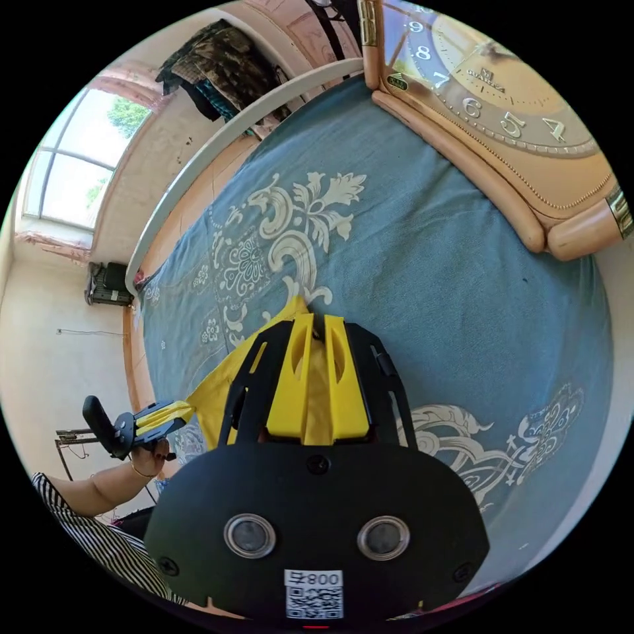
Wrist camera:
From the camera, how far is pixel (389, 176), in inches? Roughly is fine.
7 in
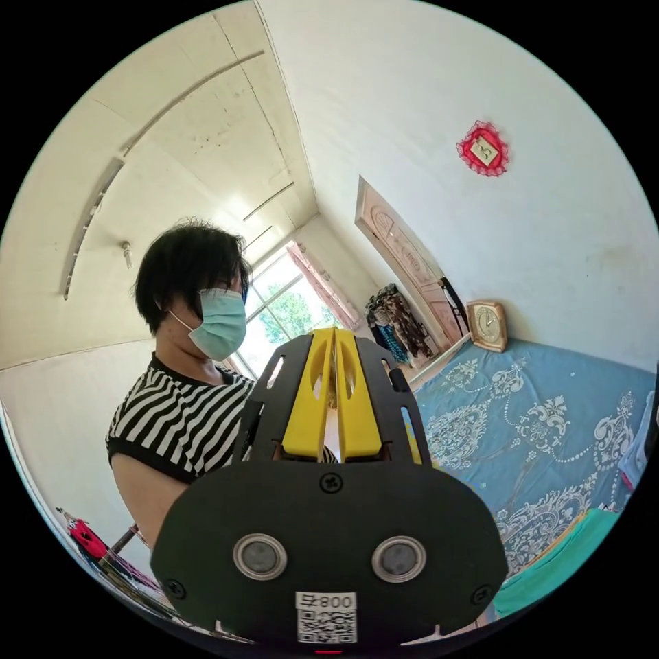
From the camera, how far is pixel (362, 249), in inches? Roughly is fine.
114 in
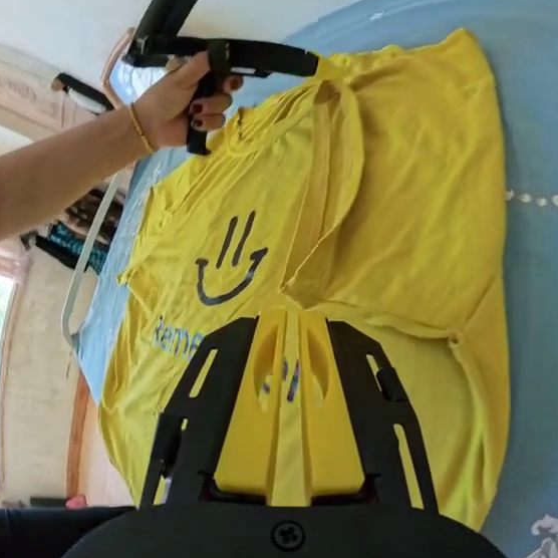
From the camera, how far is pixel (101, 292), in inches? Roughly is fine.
32 in
